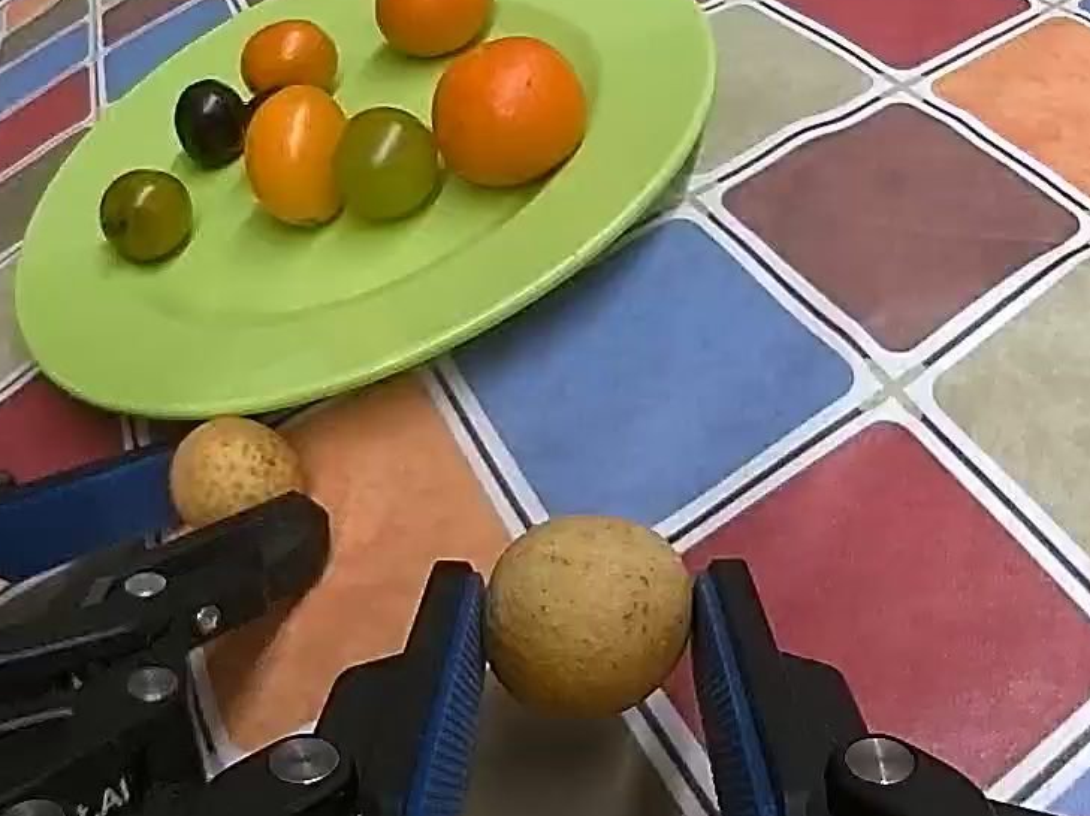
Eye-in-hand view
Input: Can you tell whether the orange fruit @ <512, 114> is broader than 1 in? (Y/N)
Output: Y
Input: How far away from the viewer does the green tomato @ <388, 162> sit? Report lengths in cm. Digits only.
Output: 22.6
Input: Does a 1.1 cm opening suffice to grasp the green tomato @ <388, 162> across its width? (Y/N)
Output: N
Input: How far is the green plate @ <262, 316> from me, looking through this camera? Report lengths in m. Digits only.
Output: 0.223
